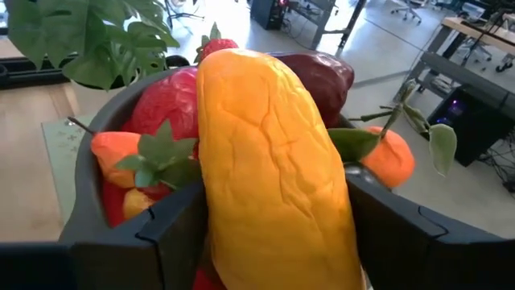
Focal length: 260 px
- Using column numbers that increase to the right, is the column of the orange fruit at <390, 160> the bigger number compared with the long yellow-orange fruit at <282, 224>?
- Yes
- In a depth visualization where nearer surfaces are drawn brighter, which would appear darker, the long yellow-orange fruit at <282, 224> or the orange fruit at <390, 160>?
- The orange fruit
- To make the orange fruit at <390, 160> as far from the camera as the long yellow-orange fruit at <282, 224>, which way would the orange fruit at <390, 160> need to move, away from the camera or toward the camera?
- Toward the camera
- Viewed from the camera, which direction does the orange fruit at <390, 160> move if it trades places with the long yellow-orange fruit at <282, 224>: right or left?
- Left
